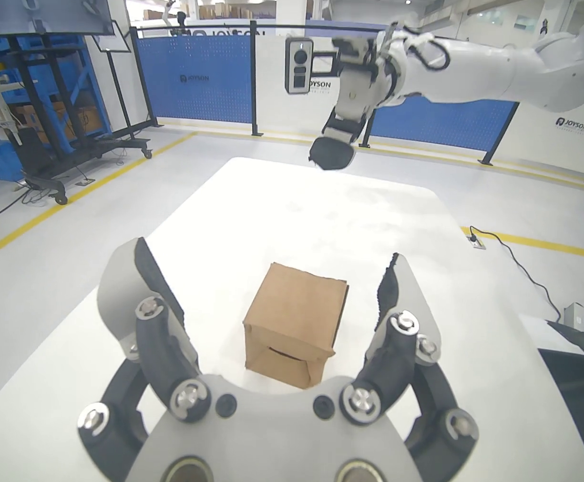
How far apart are the spot at (x=386, y=157) and the spot at (x=103, y=366) in real space, point to point?
(A) 3024 millimeters
(B) 1439 millimeters
(C) 685 millimeters
(D) 6353 millimeters
Answer: A
Which is nearer in depth, the spot at (x=103, y=366) or the spot at (x=214, y=300)?
(A) the spot at (x=214, y=300)
(B) the spot at (x=103, y=366)
Answer: B
Depth check: which is nearer the camera, the spot at (x=228, y=263) or the spot at (x=456, y=260)?
(A) the spot at (x=228, y=263)
(B) the spot at (x=456, y=260)
Answer: A
what is distance of the spot at (x=455, y=151) to the camera
(A) 2857 millimeters
(B) 1298 millimeters
(C) 4240 millimeters
(D) 1926 millimeters
Answer: A
